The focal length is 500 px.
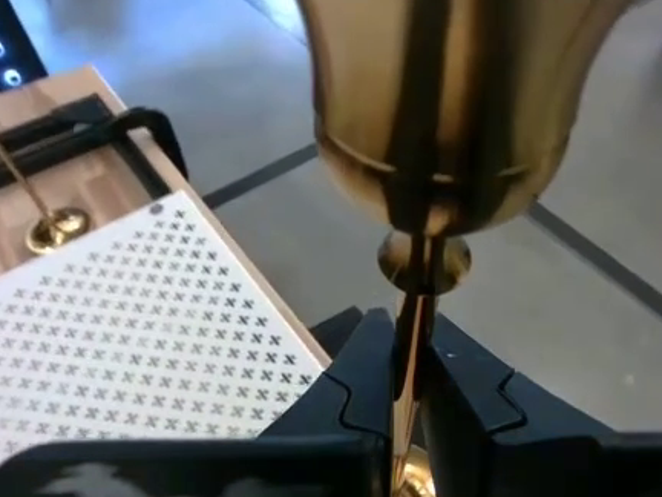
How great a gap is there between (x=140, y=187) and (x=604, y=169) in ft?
5.657

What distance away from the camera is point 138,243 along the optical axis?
13.82 inches

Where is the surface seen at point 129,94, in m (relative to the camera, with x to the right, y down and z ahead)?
(-0.837, -0.643, 2.127)

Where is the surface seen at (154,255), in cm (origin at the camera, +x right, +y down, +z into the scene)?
(-11.9, 0.5, 34.4)

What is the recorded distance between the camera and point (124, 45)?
2.364 metres

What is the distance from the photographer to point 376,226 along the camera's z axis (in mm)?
1636

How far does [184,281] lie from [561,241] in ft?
4.925

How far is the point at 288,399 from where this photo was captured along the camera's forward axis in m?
0.278

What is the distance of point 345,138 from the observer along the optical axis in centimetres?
7.3

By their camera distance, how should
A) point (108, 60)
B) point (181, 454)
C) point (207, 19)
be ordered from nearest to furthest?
point (181, 454)
point (108, 60)
point (207, 19)

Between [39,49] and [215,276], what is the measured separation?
2535mm

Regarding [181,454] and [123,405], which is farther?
[123,405]

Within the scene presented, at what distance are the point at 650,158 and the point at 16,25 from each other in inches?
93.66

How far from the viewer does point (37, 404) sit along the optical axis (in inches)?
11.13

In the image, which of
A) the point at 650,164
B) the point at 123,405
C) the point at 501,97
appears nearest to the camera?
the point at 501,97

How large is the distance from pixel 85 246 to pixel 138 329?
83 millimetres

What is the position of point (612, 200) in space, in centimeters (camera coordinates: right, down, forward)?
(98.9, -17.0, 166.5)

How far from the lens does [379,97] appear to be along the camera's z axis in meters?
0.065

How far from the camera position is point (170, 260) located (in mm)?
341

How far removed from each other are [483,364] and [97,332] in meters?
0.288

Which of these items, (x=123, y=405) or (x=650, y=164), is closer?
(x=123, y=405)

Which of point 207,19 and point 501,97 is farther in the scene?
point 207,19

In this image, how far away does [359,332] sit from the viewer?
0.091m
